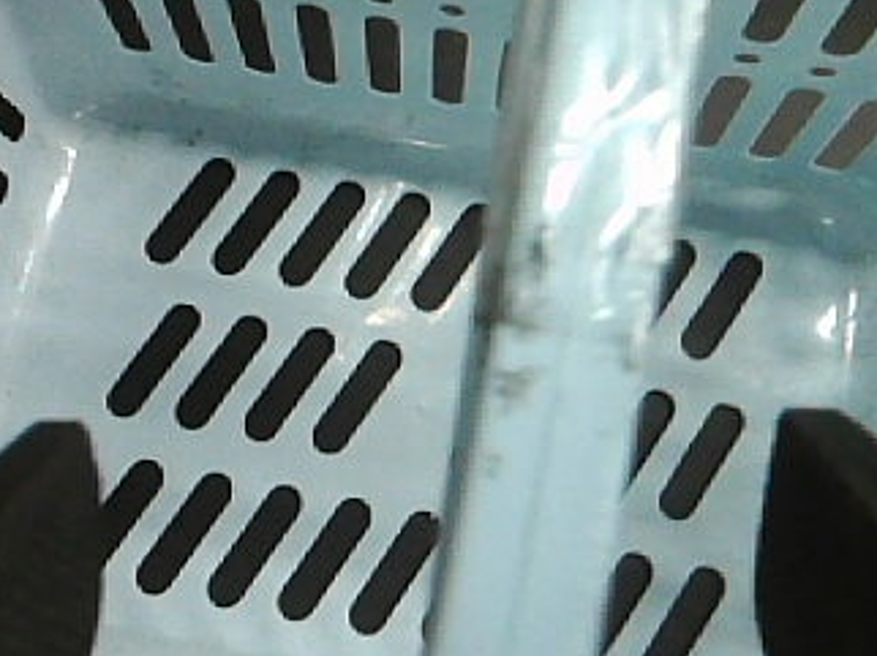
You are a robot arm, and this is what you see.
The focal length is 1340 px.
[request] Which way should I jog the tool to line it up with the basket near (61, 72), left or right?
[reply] left
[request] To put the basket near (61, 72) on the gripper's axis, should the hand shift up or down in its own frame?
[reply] down
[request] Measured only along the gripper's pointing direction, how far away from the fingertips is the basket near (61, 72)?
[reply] 21.7 cm
